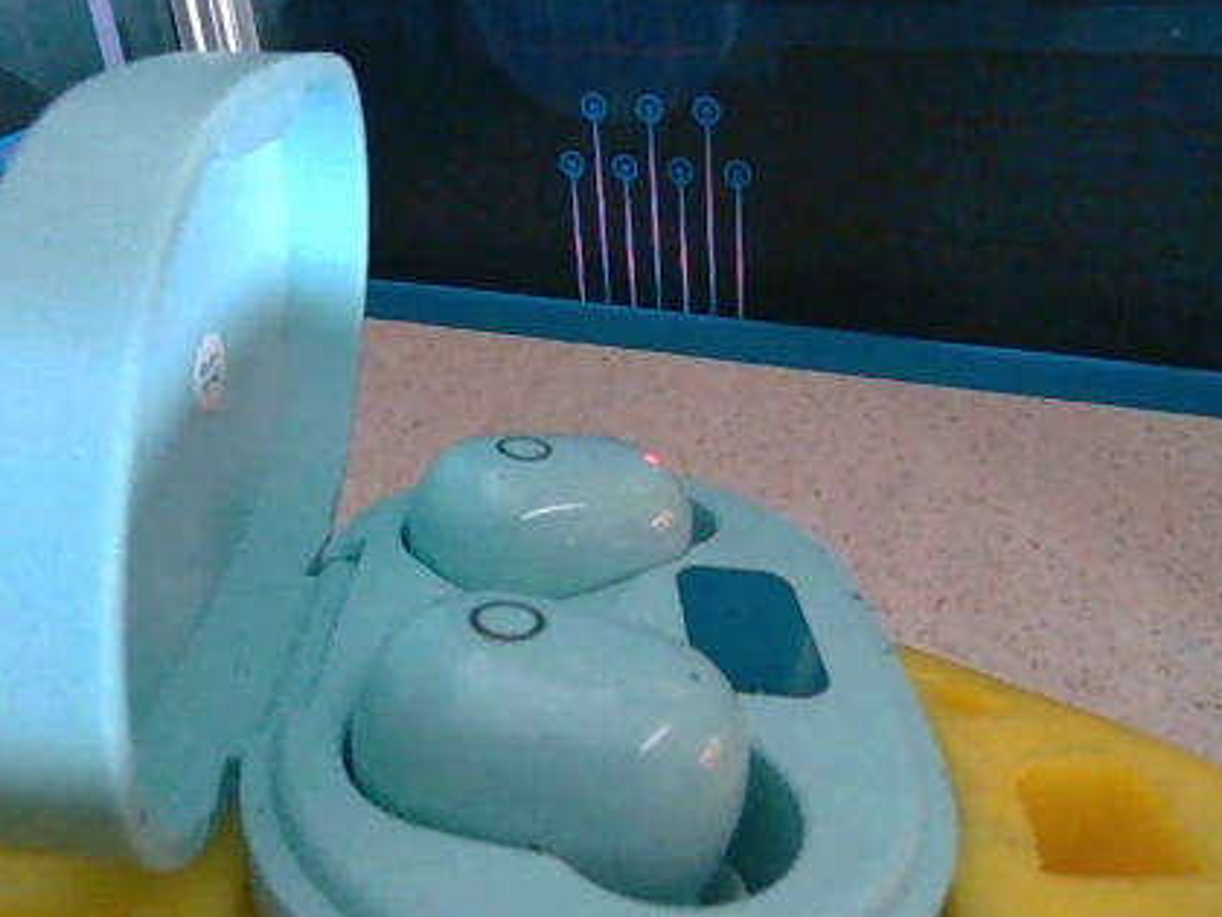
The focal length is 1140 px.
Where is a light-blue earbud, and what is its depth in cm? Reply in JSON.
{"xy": [562, 732], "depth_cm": 5.6}
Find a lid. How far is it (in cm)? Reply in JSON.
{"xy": [97, 283], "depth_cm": 4.4}
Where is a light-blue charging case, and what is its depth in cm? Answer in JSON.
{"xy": [187, 604], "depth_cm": 7.1}
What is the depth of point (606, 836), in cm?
5.4
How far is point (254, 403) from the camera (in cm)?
8.3
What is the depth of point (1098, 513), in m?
0.50
